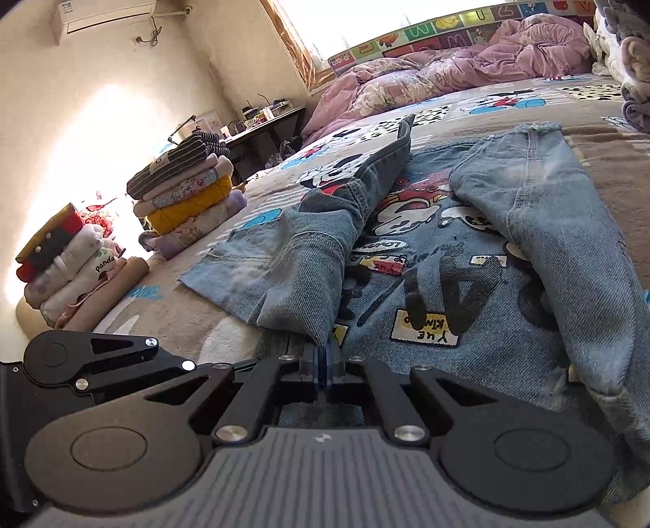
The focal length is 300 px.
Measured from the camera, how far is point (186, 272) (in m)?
0.376

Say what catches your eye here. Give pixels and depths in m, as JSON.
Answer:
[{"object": "jacket", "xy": [442, 293], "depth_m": 0.141}, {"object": "pink quilt", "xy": [466, 68], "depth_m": 0.964}]

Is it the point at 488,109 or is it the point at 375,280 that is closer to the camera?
the point at 375,280

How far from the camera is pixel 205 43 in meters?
1.769

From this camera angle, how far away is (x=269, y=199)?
552 mm

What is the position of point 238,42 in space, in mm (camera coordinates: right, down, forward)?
(-605, -1700, 1679)

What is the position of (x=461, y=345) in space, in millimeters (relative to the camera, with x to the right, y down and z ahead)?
(60, 31, 117)

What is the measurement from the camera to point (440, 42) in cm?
116.2

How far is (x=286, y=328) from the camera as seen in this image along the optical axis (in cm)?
15.3

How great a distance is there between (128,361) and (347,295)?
5.31 inches

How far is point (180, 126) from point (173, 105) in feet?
0.863

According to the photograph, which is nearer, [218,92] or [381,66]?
[381,66]

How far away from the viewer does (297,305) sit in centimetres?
15.0

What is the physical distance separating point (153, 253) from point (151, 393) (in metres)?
0.647

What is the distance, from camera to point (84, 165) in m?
1.241

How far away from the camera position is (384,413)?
6.4 cm

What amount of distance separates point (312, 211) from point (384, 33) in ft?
5.868

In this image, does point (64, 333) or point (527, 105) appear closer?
point (64, 333)
